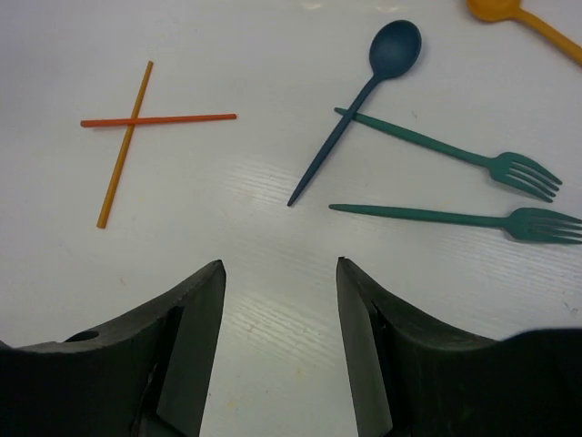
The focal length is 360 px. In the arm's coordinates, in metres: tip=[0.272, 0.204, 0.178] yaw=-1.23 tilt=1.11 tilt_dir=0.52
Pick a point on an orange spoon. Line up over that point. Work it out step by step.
Orange spoon: pixel (507, 13)
Where the gripper would land: (351, 280)
Error right in the image ≈ 0.133 m
Error up in the image ≈ 0.195 m
Image right, in the arm's axes = (cos(yaw), sin(yaw)) = (cos(-1.23), sin(-1.23)) = (0.334, -0.942)
Image up, in the arm's axes = (-sin(yaw), cos(yaw)) = (0.942, 0.334)
Move = error right × image right + error up × image up = 0.133 × (0.334, -0.942) + 0.195 × (0.942, 0.334) = (0.228, -0.060) m
Goal = tip + move = (0.272, 0.204) + (0.228, -0.060) = (0.500, 0.144) m
Distance to move = √(0.228² + (-0.060)²) = 0.236 m
Lined up to begin with (within 0.02 m)? 0.236 ≥ 0.02, so no
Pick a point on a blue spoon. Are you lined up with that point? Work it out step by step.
Blue spoon: pixel (395, 49)
Where the gripper would land: (351, 280)
Error right in the image ≈ 0.049 m
Error up in the image ≈ 0.180 m
Image right, in the arm's axes = (cos(yaw), sin(yaw)) = (cos(-1.23), sin(-1.23)) = (0.334, -0.942)
Image up, in the arm's axes = (-sin(yaw), cos(yaw)) = (0.942, 0.334)
Move = error right × image right + error up × image up = 0.049 × (0.334, -0.942) + 0.180 × (0.942, 0.334) = (0.186, 0.014) m
Goal = tip + move = (0.272, 0.204) + (0.186, 0.014) = (0.458, 0.218) m
Distance to move = √(0.186² + 0.014²) = 0.187 m
Lined up (within 0.02 m)? 0.187 ≥ 0.02, so no
